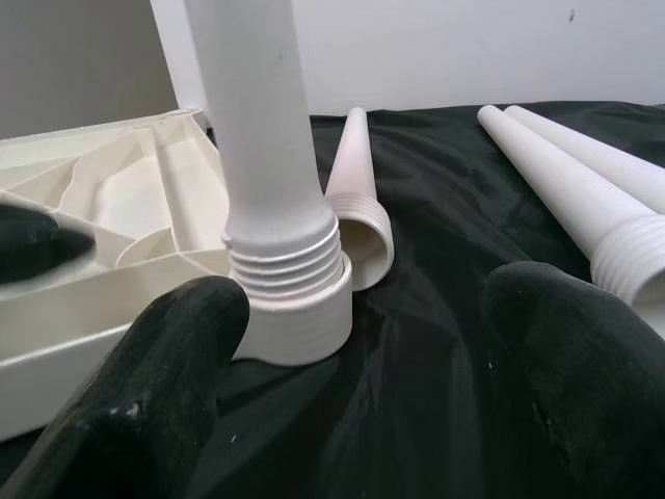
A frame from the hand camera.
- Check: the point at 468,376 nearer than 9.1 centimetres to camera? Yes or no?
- no
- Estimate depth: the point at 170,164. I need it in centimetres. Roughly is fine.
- about 52 centimetres
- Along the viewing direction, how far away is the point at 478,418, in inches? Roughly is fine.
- about 6 inches
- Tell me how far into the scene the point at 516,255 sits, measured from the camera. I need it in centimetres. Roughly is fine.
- about 26 centimetres
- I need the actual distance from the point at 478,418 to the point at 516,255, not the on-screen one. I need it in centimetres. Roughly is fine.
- about 13 centimetres
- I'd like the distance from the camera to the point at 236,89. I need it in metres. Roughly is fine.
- about 0.16 metres
